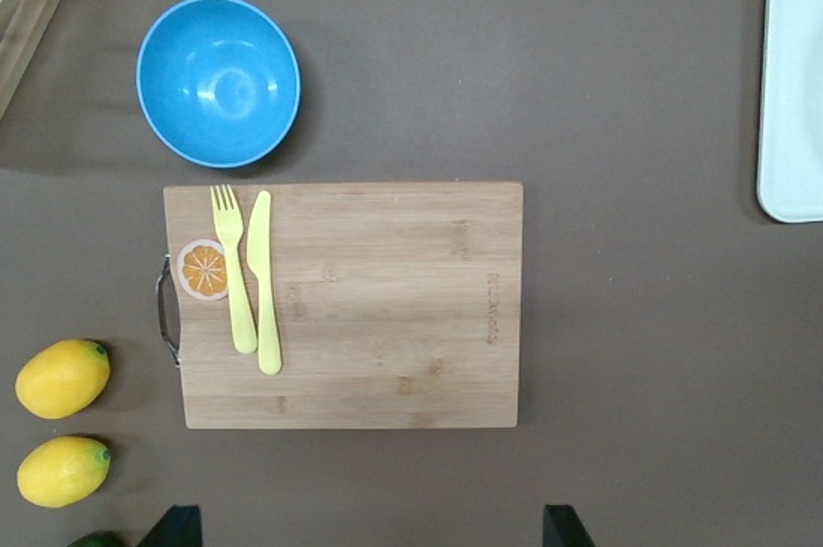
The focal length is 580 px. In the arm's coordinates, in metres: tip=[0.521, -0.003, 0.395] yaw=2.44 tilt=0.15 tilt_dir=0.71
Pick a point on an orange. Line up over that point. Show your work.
Orange: pixel (201, 262)
Spot straight below the gripper: (408, 271)
Gap right in the picture ≈ -0.191 m
Gap up in the picture ≈ 0.012 m
Picture right, in the arm's axes = (cos(yaw), sin(yaw)) = (cos(2.44), sin(2.44)) = (-0.764, 0.645)
Picture up, in the arm's axes = (-sin(yaw), cos(yaw)) = (-0.645, -0.764)
Move = gap right * picture right + gap up * picture up = -0.191 * (-0.764, 0.645) + 0.012 * (-0.645, -0.764) = (0.138, -0.132) m
New position = tip + move = (0.521, -0.003) + (0.138, -0.132) = (0.659, -0.135) m
Distance to move = sqrt(0.138^2 + (-0.132)^2) = 0.191 m
Lined up to begin with (within 0.02 m)? 0.191 >= 0.02, so no
